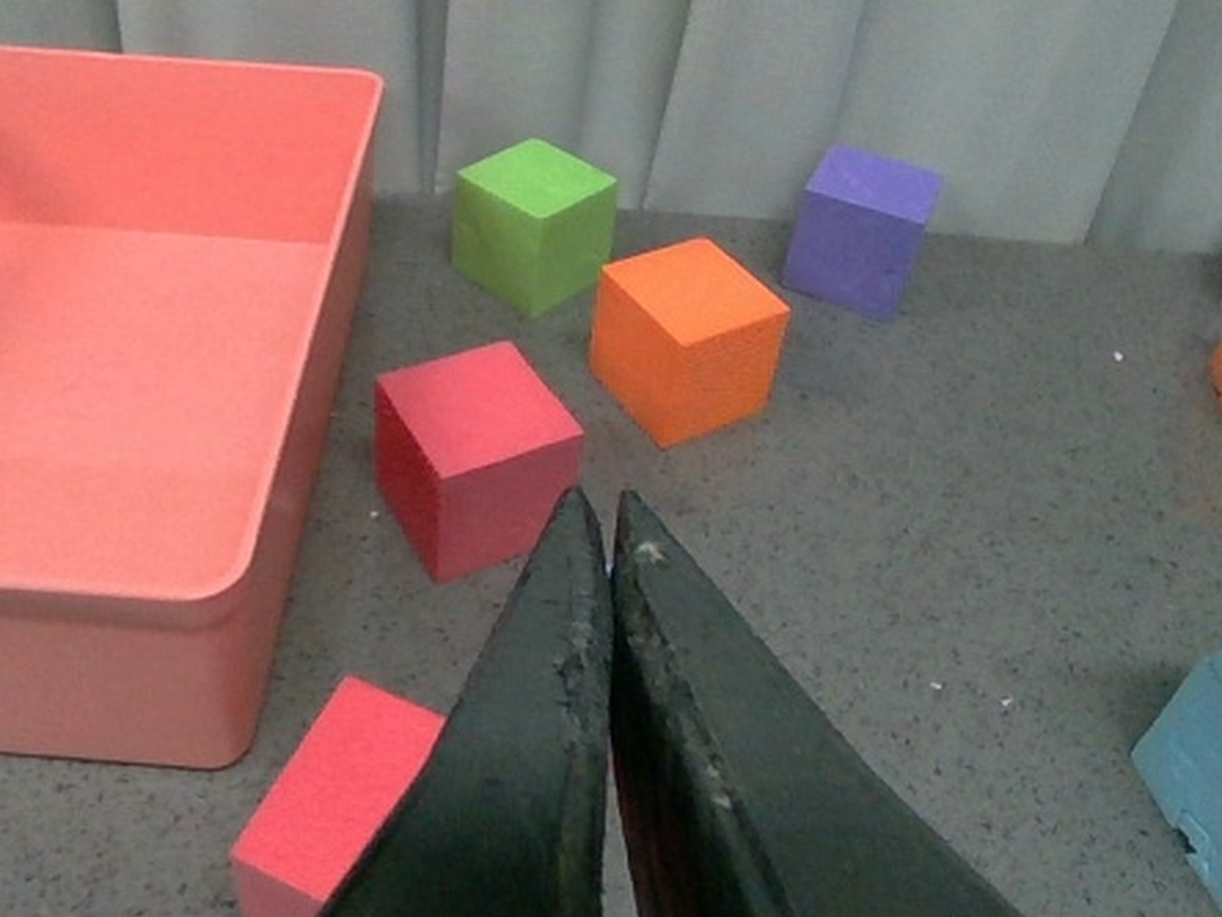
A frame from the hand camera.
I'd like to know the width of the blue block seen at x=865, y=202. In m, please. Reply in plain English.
The width of the blue block seen at x=865, y=202 is 0.061 m.
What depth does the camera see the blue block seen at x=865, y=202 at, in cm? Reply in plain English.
In this image, the depth of the blue block seen at x=865, y=202 is roughly 55.7 cm.
